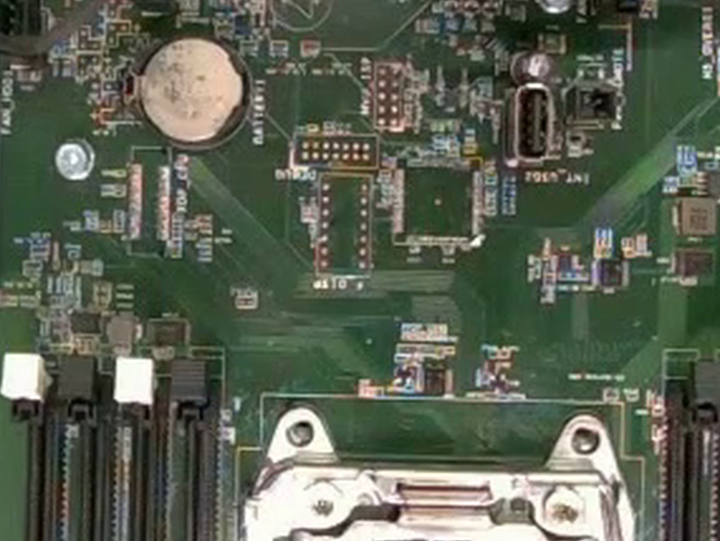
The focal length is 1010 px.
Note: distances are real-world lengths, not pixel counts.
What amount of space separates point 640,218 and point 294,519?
0.089m

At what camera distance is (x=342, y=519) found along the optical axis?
0.197 metres

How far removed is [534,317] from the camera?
200 mm

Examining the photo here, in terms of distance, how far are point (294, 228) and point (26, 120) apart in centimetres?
5.8

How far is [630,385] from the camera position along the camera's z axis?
20.0cm

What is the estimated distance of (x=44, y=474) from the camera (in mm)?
199

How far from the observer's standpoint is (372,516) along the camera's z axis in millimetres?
196

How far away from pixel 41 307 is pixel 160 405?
0.102ft

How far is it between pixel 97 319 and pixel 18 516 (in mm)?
42

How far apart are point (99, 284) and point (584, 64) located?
0.346 feet

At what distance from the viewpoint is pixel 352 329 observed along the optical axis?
0.657ft

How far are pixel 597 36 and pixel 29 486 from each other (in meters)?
0.141

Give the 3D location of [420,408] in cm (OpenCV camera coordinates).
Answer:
(1.2, 2.7, 20.1)

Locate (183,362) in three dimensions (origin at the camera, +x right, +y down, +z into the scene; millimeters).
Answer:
(-32, 16, 184)

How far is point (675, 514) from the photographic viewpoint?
0.656 ft

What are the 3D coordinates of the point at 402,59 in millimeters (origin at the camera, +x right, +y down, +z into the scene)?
(9, -42, 196)

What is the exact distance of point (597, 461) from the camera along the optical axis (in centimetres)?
20.0

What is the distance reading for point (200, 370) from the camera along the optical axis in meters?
0.184
